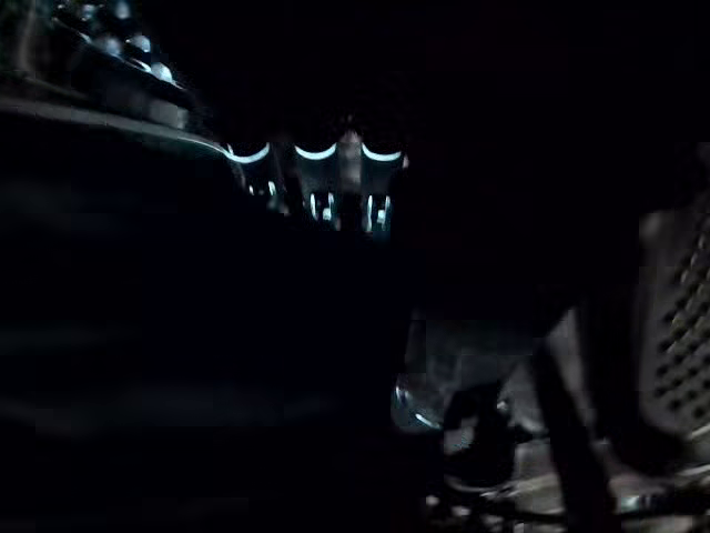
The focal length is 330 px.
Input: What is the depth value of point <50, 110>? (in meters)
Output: 0.073
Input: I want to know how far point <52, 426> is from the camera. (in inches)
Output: 3.1
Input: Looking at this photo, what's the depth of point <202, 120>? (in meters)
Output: 0.077
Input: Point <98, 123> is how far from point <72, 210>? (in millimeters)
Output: 21
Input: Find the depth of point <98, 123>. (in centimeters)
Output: 7.6
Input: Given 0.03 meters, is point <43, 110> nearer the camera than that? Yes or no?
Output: no
